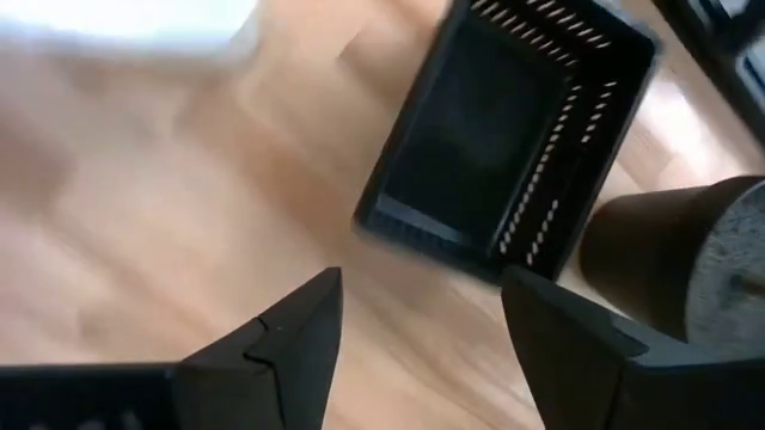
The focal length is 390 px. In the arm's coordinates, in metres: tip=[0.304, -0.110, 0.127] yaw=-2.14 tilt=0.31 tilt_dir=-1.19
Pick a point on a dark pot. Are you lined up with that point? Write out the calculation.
Dark pot: pixel (681, 250)
Where the gripper would land: (365, 221)
Error right in the picture ≈ 0.154 m
Error up in the picture ≈ -0.008 m
Picture right, in the arm's axes = (cos(yaw), sin(yaw)) = (cos(-2.14), sin(-2.14)) = (-0.539, -0.842)
Picture up, in the arm's axes = (-sin(yaw), cos(yaw)) = (0.842, -0.539)
Move = error right · picture right + error up · picture up = 0.154 · (-0.539, -0.842) + (-0.008) · (0.842, -0.539) = (-0.090, -0.125) m
Goal = tip + move = (0.304, -0.110) + (-0.090, -0.125) = (0.214, -0.235) m
Distance to move = √((-0.090)² + (-0.125)²) = 0.154 m
Lined up (within 0.02 m)? 0.154 ≥ 0.02, so no
